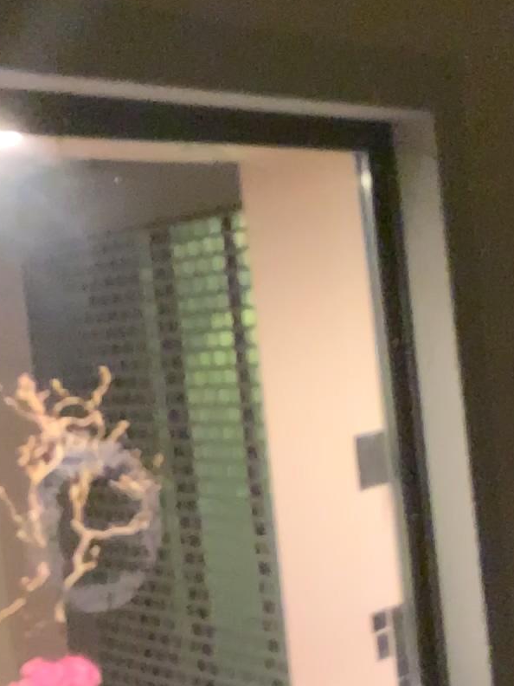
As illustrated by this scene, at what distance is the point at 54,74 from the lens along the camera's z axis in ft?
8.74

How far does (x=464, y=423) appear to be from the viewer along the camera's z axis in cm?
377

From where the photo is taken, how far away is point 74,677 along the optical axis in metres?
3.13

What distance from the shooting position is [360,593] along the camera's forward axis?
3934mm

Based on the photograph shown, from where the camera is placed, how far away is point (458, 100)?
12.4ft

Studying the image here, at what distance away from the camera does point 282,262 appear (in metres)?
4.06

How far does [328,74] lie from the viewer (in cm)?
335

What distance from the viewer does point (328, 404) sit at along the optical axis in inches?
156

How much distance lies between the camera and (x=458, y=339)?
3.75 metres
